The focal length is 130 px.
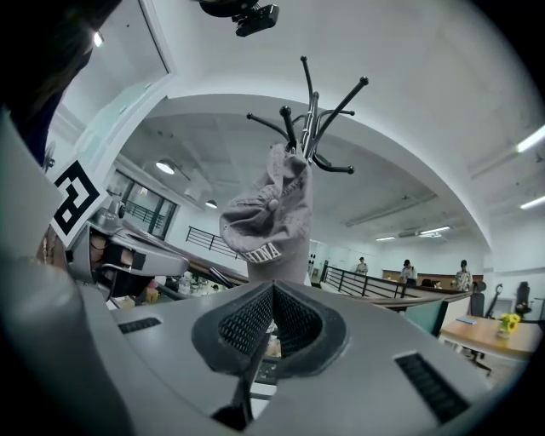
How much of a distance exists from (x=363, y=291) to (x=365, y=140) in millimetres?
4135

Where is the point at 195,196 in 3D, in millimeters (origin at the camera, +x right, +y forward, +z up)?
(-2558, 3843, 704)

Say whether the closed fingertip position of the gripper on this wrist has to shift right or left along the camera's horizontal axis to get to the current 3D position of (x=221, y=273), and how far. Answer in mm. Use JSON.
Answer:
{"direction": "left", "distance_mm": 220}

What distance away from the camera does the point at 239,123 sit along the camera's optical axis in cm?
235.1

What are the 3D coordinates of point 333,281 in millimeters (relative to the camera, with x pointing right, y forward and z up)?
(2583, 4859, -2730)

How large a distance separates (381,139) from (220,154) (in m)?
3.73

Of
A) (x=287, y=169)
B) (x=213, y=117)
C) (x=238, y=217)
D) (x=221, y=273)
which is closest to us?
(x=238, y=217)

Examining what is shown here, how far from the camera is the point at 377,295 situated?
2560mm

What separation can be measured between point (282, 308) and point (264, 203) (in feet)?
0.41

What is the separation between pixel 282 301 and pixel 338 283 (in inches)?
223.80

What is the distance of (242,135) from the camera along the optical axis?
8.684 ft

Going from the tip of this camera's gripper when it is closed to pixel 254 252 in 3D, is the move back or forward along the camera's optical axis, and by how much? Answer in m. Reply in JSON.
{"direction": "forward", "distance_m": 0.042}

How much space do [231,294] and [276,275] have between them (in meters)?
0.10

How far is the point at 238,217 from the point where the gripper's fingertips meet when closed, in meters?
0.09

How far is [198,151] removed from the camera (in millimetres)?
3309

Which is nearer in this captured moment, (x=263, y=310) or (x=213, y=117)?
(x=263, y=310)

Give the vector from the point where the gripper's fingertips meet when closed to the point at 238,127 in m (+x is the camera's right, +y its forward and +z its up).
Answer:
(-0.740, 2.331, 2.041)

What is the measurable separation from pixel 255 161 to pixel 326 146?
1909 millimetres

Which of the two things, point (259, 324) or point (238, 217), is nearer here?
point (259, 324)

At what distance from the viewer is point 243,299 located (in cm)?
7.2

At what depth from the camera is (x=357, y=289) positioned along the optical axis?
343.0 centimetres

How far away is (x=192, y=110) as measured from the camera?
909 millimetres

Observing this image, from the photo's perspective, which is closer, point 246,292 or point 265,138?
point 246,292

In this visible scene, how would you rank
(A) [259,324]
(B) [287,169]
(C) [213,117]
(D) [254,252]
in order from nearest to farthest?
1. (A) [259,324]
2. (D) [254,252]
3. (B) [287,169]
4. (C) [213,117]

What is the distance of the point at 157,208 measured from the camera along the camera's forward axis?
453.0 cm

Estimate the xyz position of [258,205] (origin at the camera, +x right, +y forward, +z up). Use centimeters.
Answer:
(-1.9, 17.2, 1.6)

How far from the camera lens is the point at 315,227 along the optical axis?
601.1 cm
